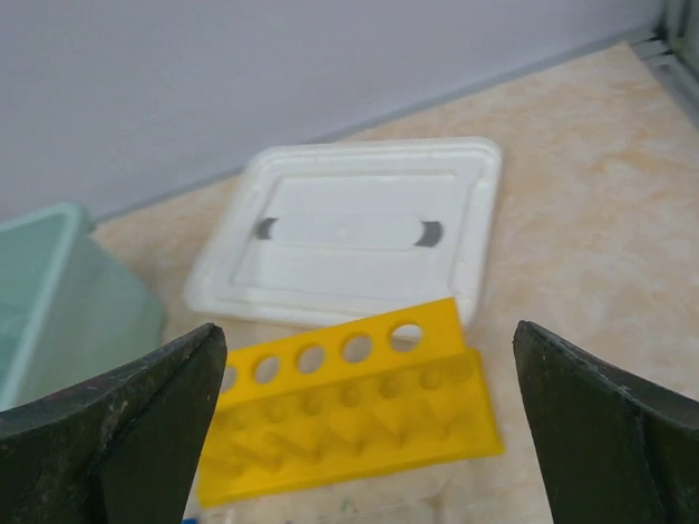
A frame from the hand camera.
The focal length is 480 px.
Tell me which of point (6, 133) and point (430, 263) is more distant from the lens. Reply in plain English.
The farther one is point (6, 133).

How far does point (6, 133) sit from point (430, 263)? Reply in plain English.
Around 50.3 cm, point to point.

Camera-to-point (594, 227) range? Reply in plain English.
It's about 38.6 cm away.

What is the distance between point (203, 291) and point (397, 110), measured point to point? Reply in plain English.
Close to 30.0 cm.

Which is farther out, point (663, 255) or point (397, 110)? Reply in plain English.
Point (397, 110) sits farther back.

